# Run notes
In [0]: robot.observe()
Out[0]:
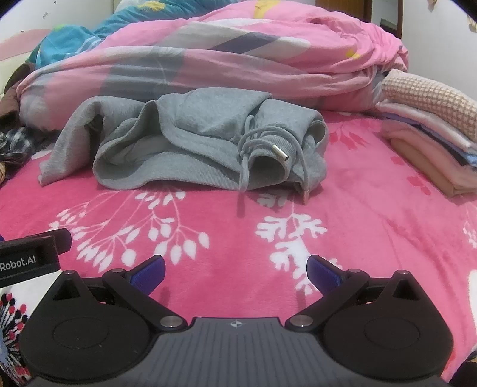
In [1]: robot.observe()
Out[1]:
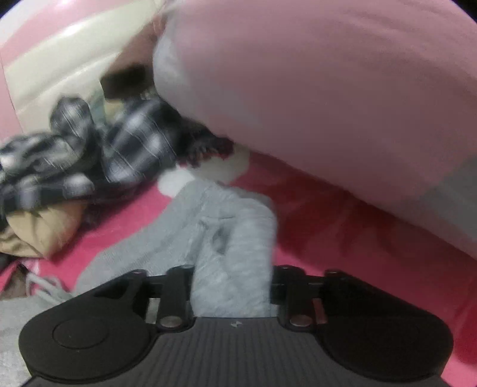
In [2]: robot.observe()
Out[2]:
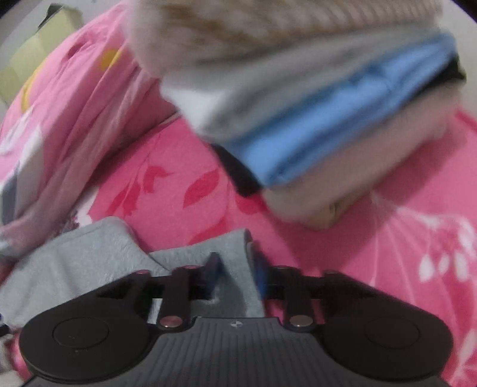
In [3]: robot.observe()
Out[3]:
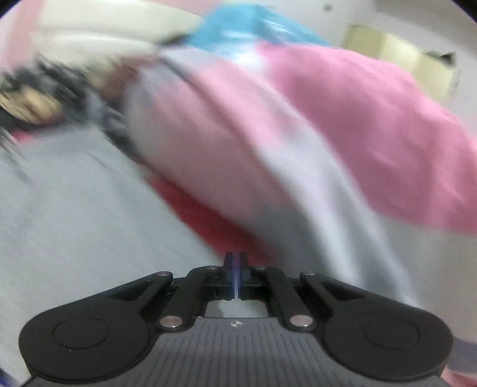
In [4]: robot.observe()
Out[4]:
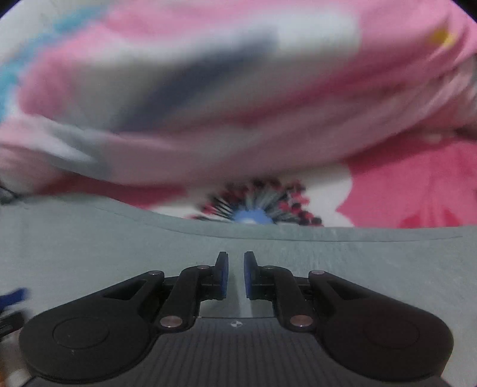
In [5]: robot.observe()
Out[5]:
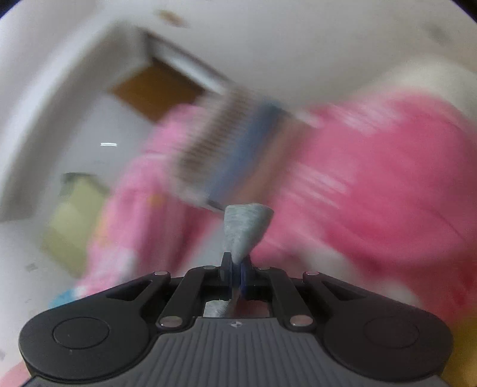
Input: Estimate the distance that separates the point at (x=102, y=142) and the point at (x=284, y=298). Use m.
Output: 3.022
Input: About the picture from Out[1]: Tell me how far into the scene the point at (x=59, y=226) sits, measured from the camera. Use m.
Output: 0.166
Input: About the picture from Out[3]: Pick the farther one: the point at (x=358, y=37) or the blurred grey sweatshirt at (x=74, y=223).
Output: point at (x=358, y=37)
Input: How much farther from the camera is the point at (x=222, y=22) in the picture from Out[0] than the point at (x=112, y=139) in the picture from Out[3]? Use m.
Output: 0.152
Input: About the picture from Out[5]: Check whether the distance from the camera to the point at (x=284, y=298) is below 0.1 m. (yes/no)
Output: yes
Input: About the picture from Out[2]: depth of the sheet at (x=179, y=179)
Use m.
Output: 0.282
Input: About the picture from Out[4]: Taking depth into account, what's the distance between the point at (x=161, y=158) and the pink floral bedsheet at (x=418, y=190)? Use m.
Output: 0.287
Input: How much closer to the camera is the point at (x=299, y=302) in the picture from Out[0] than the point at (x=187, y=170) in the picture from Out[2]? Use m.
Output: 0.117
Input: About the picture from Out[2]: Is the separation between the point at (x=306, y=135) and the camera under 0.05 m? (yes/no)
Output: no
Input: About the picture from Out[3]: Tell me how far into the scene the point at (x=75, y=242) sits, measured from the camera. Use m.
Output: 0.141
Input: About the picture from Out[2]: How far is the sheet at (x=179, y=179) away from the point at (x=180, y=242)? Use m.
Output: 0.106
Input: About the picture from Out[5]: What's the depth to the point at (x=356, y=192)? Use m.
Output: 0.192
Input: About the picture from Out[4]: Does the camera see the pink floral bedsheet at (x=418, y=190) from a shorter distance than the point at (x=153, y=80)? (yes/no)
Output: no
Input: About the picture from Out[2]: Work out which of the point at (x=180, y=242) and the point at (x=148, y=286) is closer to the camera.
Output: point at (x=148, y=286)
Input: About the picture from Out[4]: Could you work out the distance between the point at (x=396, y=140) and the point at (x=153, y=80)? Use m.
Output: 0.309
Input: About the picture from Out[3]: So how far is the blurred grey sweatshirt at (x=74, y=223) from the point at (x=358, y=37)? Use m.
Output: 2.275
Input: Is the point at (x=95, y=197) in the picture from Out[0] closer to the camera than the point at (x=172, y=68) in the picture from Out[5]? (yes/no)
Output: yes
